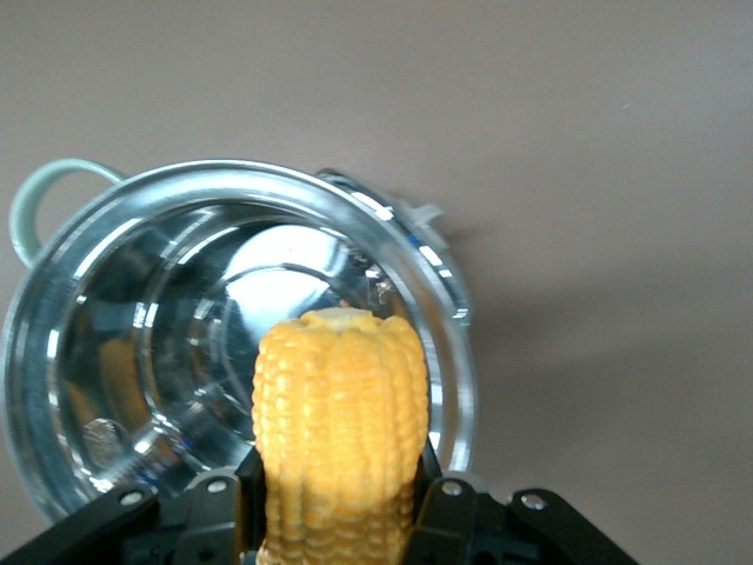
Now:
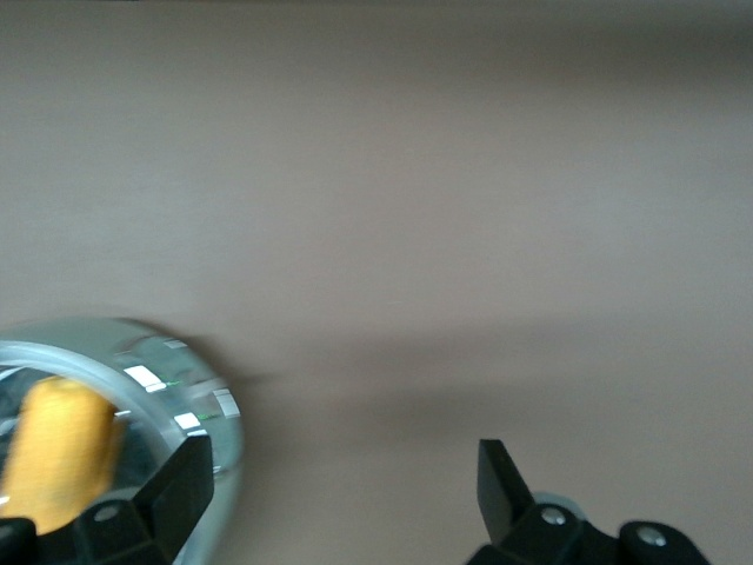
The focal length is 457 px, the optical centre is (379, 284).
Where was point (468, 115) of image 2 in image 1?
out of view
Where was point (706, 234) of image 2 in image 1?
out of view
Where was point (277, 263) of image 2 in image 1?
[457, 84]
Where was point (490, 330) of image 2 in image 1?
out of view
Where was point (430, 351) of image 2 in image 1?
[679, 164]
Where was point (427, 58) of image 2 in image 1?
out of view
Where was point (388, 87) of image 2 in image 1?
out of view
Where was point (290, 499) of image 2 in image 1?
[518, 378]
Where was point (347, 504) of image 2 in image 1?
[593, 378]
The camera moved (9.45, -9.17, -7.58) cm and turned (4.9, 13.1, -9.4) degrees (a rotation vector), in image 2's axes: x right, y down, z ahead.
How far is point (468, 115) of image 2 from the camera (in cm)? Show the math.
Same point in image 1: out of view, so can't triangulate
Depth ≈ 44.5 cm
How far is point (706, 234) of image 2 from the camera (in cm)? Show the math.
Same point in image 1: out of view, so can't triangulate
Depth ≈ 48.0 cm
